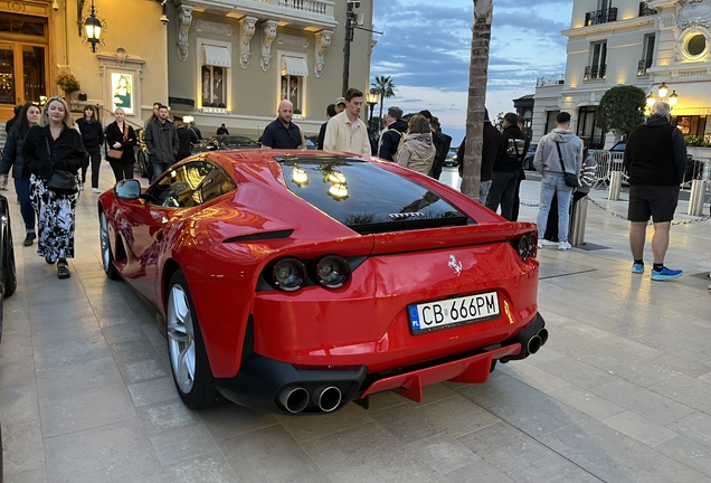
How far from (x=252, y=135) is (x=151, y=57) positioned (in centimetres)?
559

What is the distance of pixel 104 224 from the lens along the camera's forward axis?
548 centimetres

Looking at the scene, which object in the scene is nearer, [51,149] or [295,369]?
[295,369]

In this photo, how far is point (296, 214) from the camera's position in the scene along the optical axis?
8.68 feet

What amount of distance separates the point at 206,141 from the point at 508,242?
633 inches

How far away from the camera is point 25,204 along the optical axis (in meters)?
6.87

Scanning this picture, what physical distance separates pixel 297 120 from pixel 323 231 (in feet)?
85.6

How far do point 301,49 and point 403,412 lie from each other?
26.8 m

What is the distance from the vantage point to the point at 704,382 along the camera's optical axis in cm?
359

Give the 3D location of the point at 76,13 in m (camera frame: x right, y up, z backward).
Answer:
(-10.31, 8.41, -20.62)

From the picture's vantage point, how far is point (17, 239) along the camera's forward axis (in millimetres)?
7246

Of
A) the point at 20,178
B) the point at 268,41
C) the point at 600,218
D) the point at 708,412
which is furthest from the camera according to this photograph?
the point at 268,41

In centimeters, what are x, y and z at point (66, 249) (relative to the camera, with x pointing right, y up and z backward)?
(-288, -8, -557)

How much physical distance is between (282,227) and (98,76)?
22.0 m

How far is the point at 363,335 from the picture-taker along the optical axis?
2369mm

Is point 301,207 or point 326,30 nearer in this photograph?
point 301,207

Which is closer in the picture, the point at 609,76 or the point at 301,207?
the point at 301,207

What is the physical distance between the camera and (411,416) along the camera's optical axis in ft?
9.82

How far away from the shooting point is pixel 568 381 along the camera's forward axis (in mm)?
3512

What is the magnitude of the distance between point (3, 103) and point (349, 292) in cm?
2452

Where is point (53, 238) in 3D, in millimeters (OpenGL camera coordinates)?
(-2995, 28, -5523)

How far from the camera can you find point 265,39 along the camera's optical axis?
1033 inches

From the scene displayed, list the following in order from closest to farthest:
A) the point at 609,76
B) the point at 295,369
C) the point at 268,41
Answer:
1. the point at 295,369
2. the point at 268,41
3. the point at 609,76
